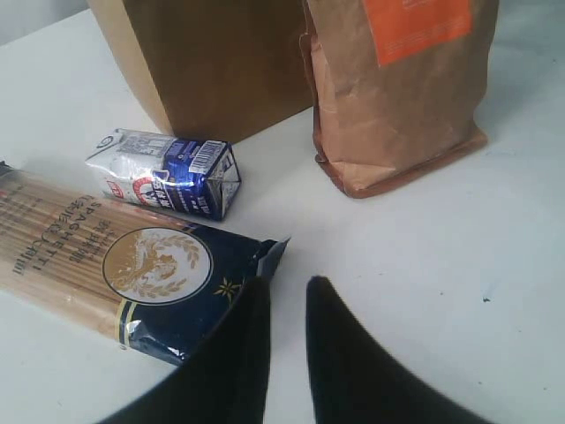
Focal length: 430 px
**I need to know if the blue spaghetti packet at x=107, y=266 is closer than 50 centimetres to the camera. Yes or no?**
yes

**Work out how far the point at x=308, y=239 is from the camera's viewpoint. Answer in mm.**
294 millimetres

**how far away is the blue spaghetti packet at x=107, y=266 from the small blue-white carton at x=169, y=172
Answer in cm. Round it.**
7 centimetres

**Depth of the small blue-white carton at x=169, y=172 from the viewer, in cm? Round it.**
30 centimetres

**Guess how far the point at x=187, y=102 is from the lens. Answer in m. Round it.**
0.33 metres

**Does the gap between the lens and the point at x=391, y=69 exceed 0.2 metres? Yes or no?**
yes

